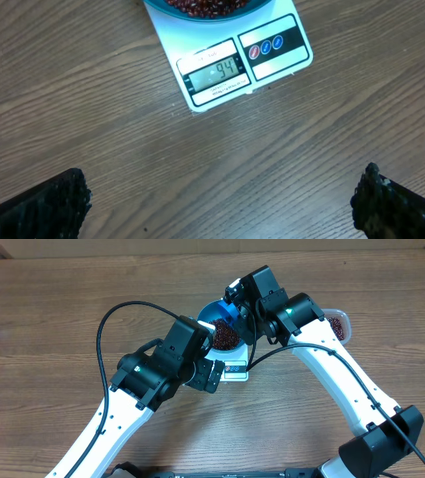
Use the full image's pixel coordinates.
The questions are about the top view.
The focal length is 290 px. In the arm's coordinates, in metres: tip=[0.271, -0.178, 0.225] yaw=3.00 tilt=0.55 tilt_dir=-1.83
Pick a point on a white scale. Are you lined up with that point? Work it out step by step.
White scale: at (244, 61)
Where the gripper would land: (212, 132)
Offset right in the picture ≈ 0.034 m
Offset up in the picture ≈ 0.079 m
Picture right, in the arm's axes = (cos(yaw), sin(yaw)) = (cos(3.00), sin(3.00)) = (-0.990, 0.141)
Picture up, in the arm's axes = (-sin(yaw), cos(yaw)) = (-0.141, -0.990)
Move = offset right · picture right + offset up · picture up = 0.034 · (-0.990, 0.141) + 0.079 · (-0.141, -0.990) = (-0.045, -0.073) m
New position = tip + move = (0.271, -0.178) + (-0.045, -0.073) = (0.226, -0.251) m
Distance to move = √((-0.045)² + (-0.073)²) = 0.086 m
Lined up (within 0.02 m)? 0.086 ≥ 0.02, so no
